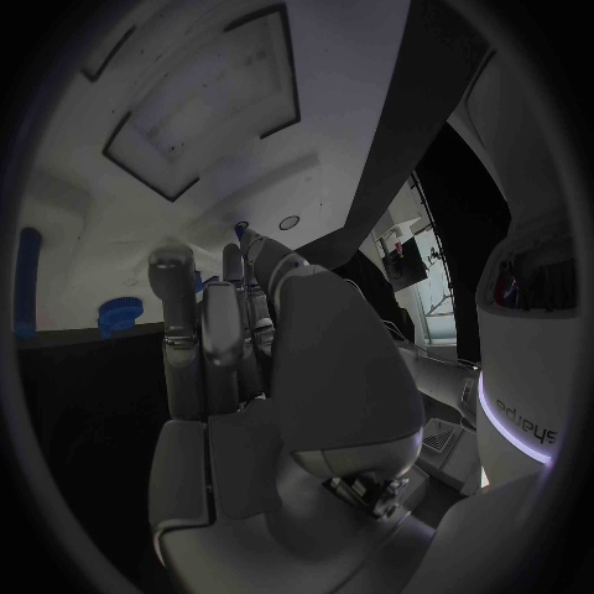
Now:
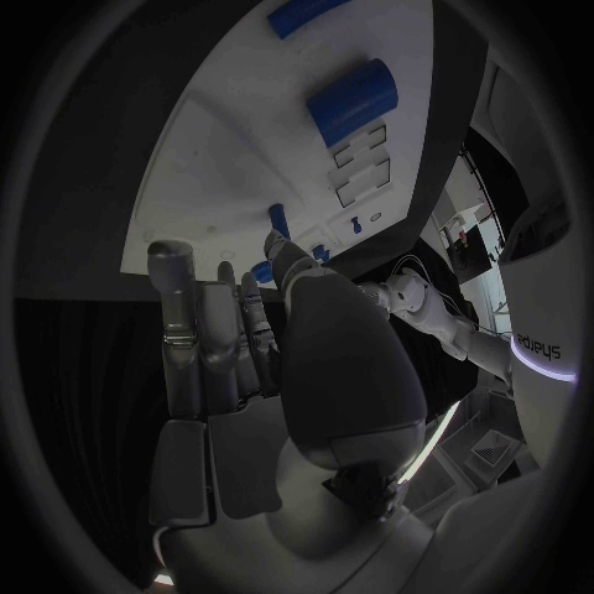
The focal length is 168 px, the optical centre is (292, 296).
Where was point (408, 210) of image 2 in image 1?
[346, 220]
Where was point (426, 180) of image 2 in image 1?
[383, 164]
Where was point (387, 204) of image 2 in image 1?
[310, 201]
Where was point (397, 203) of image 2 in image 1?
[330, 201]
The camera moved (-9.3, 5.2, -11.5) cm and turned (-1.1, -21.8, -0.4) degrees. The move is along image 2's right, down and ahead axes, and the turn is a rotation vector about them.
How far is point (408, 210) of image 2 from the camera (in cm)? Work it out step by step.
Match in image 1: (346, 220)
Lens distortion: too large to triangulate
Depth ≈ 29.1 cm
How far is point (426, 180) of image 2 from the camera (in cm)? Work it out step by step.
Match in image 1: (383, 164)
Lens distortion: too large to triangulate
Depth ≈ 20.0 cm
